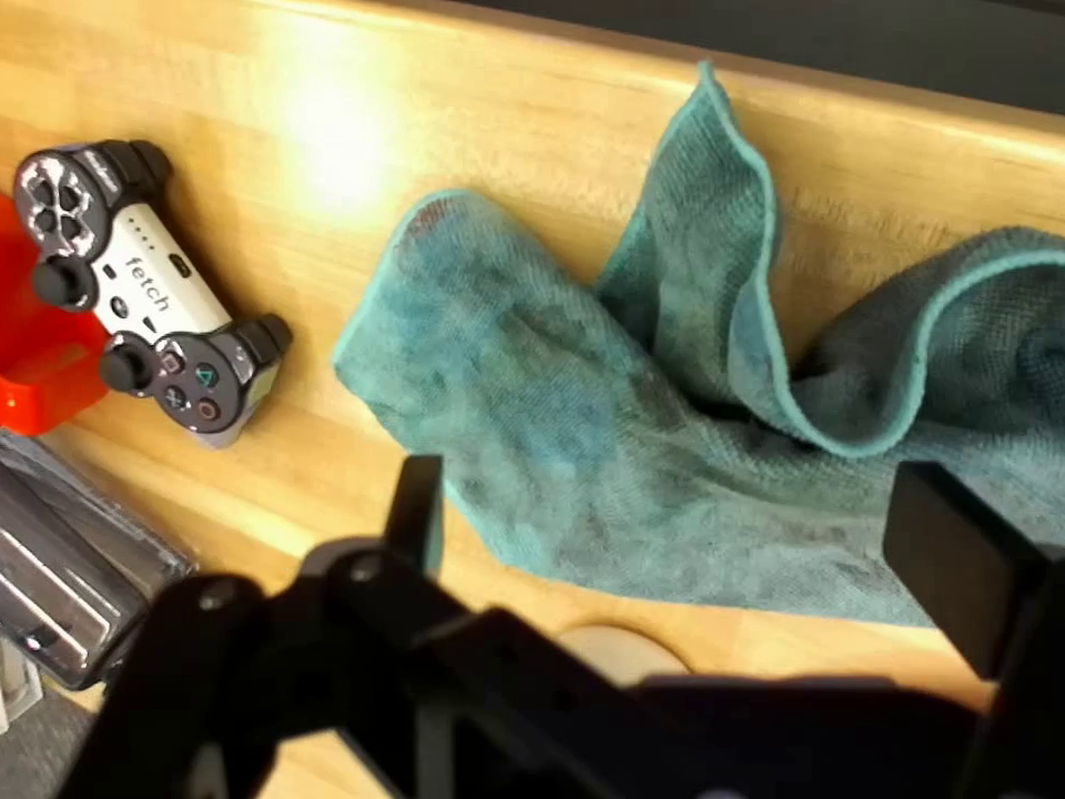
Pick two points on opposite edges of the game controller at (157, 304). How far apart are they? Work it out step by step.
Actual size ≈ 13.5 cm
Edges: (47, 150), (245, 426)
Apparent size = √((245 - 47)² + (426 - 150)²) = 340 px
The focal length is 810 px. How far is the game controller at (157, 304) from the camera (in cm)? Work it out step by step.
Depth = focal length · actual size / apparent size = 810 · 13.5 / 340 = 32.2 cm
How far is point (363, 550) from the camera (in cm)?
11.6
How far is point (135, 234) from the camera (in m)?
0.34
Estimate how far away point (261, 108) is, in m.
0.32
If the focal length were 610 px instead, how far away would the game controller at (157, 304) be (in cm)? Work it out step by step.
Depth = focal length · actual size / apparent size = 610 · 13.5 / 340 = 24.2 cm
